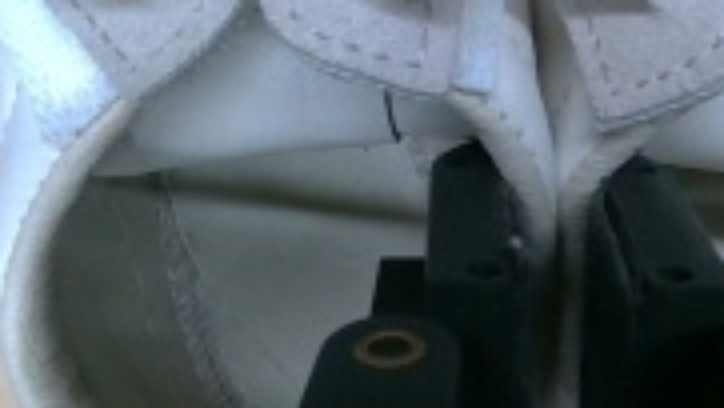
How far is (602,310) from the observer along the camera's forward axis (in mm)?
84

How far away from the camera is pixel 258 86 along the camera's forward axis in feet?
0.326

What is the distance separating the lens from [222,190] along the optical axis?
0.159m

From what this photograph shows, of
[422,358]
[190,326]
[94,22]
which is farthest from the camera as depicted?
[190,326]

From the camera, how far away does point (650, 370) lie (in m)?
0.075

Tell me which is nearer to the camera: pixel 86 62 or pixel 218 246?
pixel 86 62

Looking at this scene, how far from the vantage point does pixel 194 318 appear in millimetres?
160

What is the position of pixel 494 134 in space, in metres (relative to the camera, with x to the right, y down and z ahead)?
(0.014, -0.007, 0.091)

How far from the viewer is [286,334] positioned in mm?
166

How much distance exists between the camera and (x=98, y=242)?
131 mm

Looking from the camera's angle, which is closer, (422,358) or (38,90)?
(422,358)

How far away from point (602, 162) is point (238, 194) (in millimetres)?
83

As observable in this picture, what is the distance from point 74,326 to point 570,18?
0.075 m

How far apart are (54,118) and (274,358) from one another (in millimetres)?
80

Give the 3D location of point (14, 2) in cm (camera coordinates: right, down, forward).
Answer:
(-3.7, -2.2, 9.9)

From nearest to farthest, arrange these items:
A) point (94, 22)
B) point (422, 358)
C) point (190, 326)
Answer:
point (422, 358) → point (94, 22) → point (190, 326)

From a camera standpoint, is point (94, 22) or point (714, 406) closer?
point (714, 406)

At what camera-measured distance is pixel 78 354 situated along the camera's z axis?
11.8cm

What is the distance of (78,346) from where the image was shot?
0.391 ft

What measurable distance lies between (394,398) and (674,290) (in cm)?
2.7

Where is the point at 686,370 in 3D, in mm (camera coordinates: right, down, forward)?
(29, 15, 75)
